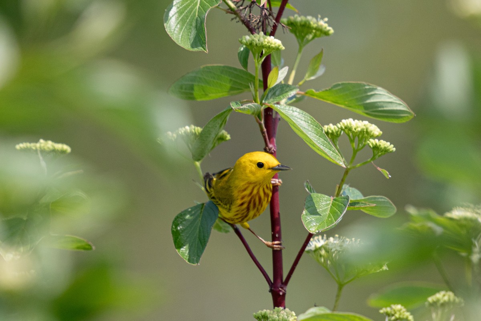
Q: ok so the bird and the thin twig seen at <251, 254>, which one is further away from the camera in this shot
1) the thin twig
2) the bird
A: 2) the bird
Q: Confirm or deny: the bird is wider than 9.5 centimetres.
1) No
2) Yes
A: 1) No
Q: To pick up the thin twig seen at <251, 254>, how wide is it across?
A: 0.2 centimetres
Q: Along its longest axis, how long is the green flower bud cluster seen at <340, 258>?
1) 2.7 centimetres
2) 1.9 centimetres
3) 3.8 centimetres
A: 3) 3.8 centimetres
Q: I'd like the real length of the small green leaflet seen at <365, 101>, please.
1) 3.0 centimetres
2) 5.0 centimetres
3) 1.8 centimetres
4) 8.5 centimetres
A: 2) 5.0 centimetres
